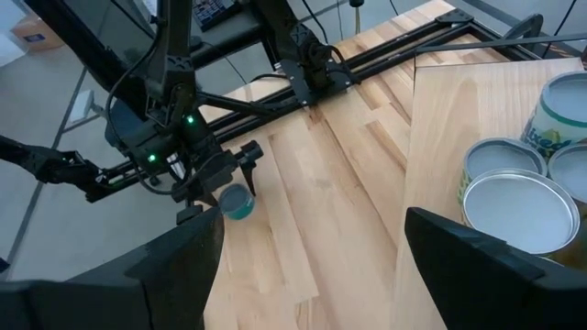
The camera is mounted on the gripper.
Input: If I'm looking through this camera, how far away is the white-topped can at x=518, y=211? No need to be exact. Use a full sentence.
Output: By my estimate, the white-topped can at x=518, y=211 is 215 millimetres from the camera.
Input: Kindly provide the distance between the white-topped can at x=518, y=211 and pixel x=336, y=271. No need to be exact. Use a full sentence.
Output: The vector from the white-topped can at x=518, y=211 to pixel x=336, y=271 has a length of 300 millimetres.
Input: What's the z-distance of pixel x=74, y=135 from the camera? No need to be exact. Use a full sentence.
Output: By my estimate, pixel x=74, y=135 is 2649 millimetres from the camera.
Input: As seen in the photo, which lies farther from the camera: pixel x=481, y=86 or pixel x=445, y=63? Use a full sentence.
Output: When pixel x=481, y=86 and pixel x=445, y=63 are compared by camera distance, the farther is pixel x=445, y=63.
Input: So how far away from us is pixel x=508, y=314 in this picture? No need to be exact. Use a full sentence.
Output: The distance between the lens and pixel x=508, y=314 is 63 millimetres.
